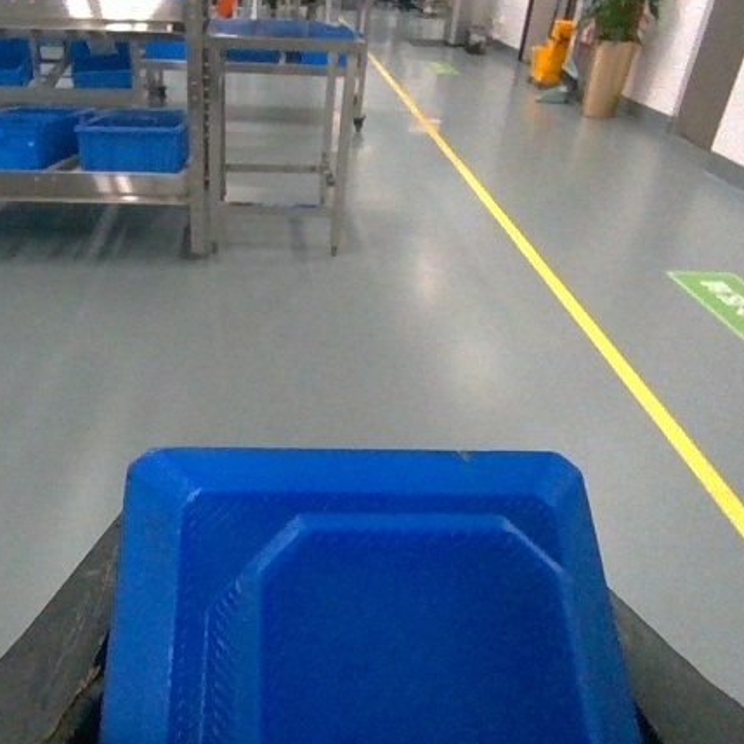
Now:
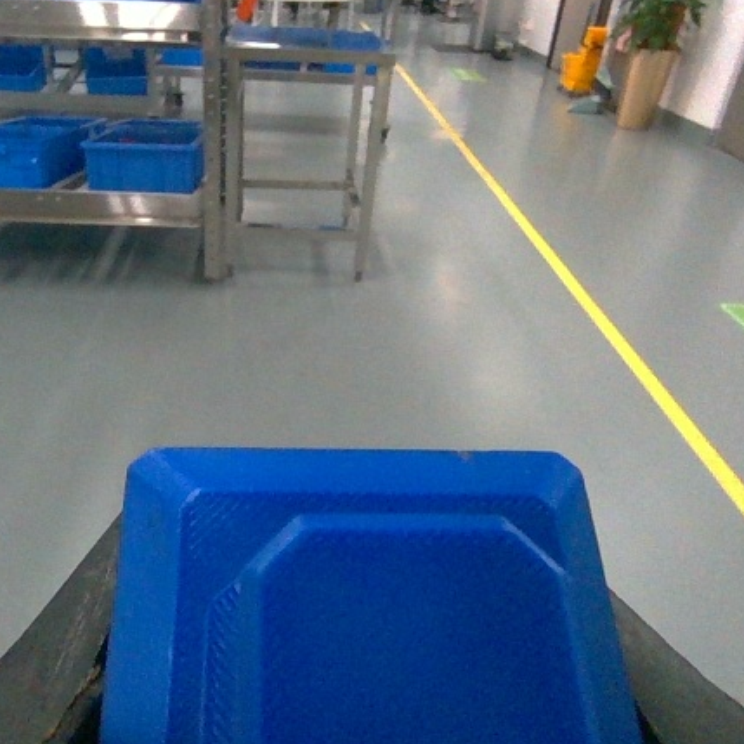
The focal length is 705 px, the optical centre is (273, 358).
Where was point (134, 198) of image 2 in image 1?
[124, 178]
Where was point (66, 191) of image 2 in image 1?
[61, 172]
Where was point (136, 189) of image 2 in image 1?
[125, 170]
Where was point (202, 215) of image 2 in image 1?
[187, 194]
